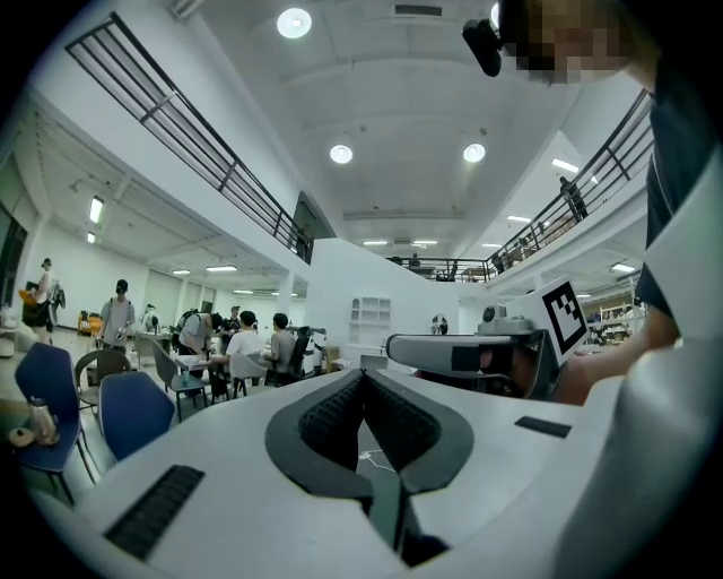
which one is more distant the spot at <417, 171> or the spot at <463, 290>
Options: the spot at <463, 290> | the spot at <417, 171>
the spot at <463, 290>
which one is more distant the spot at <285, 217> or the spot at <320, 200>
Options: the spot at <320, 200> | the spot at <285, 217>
the spot at <320, 200>
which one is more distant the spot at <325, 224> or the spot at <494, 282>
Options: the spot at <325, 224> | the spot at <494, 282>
the spot at <325, 224>
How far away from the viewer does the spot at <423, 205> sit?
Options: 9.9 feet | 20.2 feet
20.2 feet
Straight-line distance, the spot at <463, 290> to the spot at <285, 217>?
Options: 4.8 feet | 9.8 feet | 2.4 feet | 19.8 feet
19.8 feet
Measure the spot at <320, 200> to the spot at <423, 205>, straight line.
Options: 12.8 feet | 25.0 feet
12.8 feet
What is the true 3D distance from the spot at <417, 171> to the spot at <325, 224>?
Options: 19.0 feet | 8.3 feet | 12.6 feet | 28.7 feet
12.6 feet
